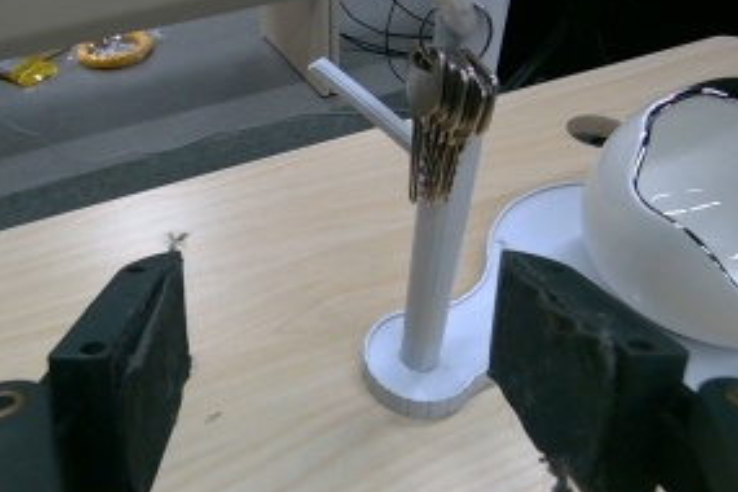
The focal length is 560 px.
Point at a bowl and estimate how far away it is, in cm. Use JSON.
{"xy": [734, 218], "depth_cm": 30.3}
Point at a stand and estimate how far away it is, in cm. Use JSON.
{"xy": [433, 252], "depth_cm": 22.0}
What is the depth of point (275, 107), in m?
1.697
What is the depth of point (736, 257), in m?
0.303
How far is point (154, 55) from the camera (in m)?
1.984
